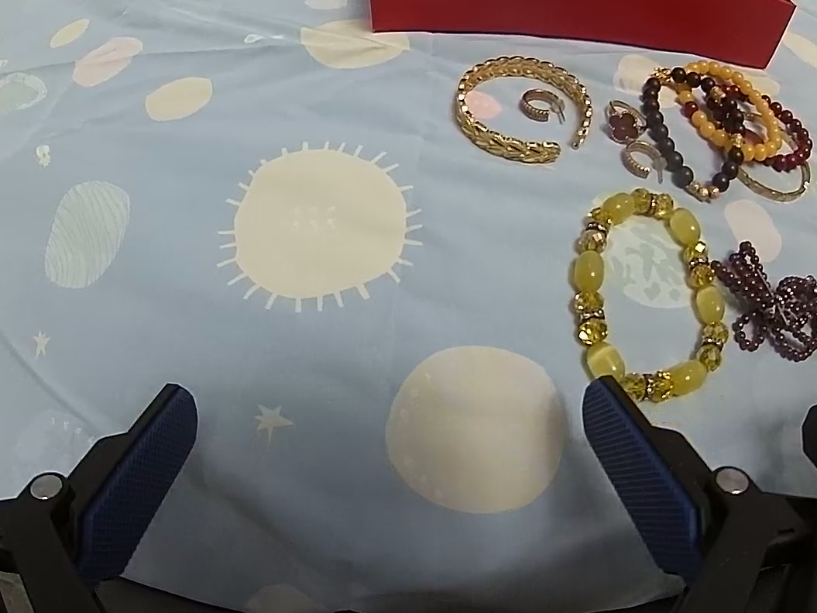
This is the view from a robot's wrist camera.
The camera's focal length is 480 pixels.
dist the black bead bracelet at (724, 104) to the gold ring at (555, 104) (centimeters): 8.8
